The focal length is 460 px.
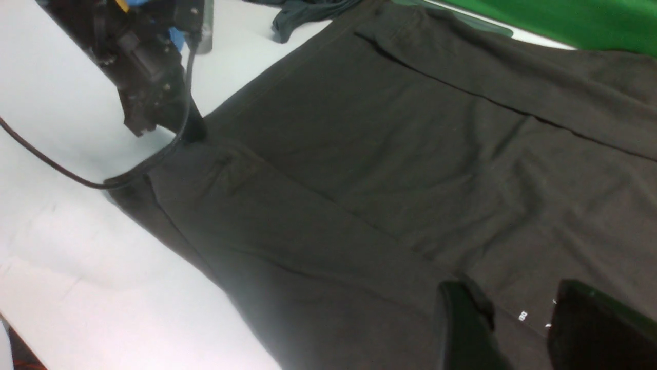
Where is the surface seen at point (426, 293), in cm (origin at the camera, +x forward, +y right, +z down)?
(43.2, 8.2, 9.2)

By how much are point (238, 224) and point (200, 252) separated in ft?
0.155

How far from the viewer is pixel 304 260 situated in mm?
464

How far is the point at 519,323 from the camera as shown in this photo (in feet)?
1.337

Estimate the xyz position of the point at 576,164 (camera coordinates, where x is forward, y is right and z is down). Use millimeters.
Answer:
(513, 261, -32)

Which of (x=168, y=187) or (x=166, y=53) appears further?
(x=168, y=187)

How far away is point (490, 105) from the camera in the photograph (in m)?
0.578

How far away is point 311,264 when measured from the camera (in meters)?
0.461

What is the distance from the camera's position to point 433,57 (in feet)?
2.105

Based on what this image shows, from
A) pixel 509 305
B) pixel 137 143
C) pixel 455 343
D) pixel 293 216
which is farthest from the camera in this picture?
pixel 137 143

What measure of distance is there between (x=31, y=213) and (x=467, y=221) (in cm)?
47.9

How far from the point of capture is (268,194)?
520 mm

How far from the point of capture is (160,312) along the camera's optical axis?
0.442 m

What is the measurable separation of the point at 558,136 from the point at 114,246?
50.5 centimetres

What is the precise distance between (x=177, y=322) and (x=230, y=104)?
0.979 ft

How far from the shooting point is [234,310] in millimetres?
438

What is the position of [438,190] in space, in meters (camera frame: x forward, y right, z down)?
(0.503, 0.109, -0.003)

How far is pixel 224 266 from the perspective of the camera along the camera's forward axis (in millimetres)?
467

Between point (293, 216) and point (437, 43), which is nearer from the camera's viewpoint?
point (293, 216)

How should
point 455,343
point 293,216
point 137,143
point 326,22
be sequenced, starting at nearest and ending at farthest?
point 455,343 < point 293,216 < point 137,143 < point 326,22

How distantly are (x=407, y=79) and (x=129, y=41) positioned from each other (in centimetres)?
34.5

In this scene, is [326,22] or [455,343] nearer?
[455,343]

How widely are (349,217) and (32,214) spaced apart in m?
0.358
